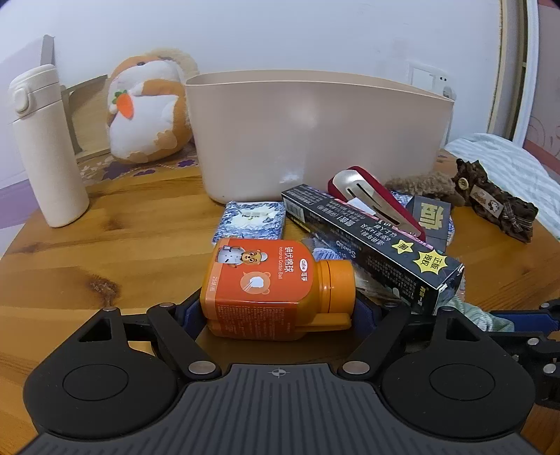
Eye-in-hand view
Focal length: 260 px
Depth estimate for the spot at pixel (344,323), please. (in mm) -> 121 millimeters
From the camera, how far is the spot at pixel (488,294), in mm? -> 160 millimeters
Is the spot at pixel (57,196) nearer the camera than the spot at pixel (323,15), or is it the reverse? -> the spot at pixel (57,196)
So how far away from us is the spot at pixel (450,239) in this picture, in mm? -> 199 millimeters
Let me know the depth of the spot at pixel (284,154). (in mm) -> 215 millimeters
what depth is the spot at pixel (287,127) at
(in mm) -> 198 millimeters
What's the distance between the spot at pixel (284,154) and the spot at pixel (323,15), in mm? -> 411 millimeters
Distance of the spot at pixel (450,239) relative to the spot at pixel (344,323), in mm? -> 149 millimeters
